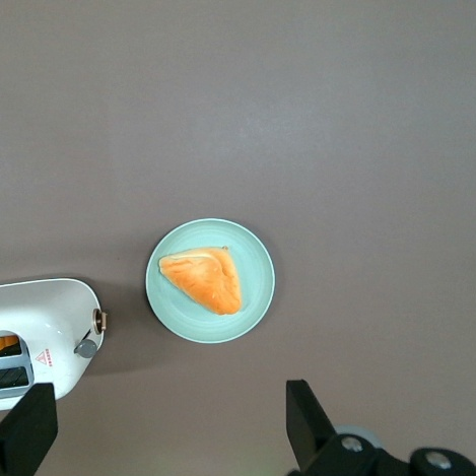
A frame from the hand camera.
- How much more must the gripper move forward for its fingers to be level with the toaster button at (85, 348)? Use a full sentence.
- The remaining forward travel before the fingers are even with the toaster button at (85, 348) is 0.323 m.
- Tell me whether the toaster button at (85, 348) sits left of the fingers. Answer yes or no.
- Yes
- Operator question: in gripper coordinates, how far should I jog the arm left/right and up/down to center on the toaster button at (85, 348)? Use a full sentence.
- The sideways and vertical offset from the gripper's axis to the toaster button at (85, 348) is 0.135 m left and 0.120 m down.
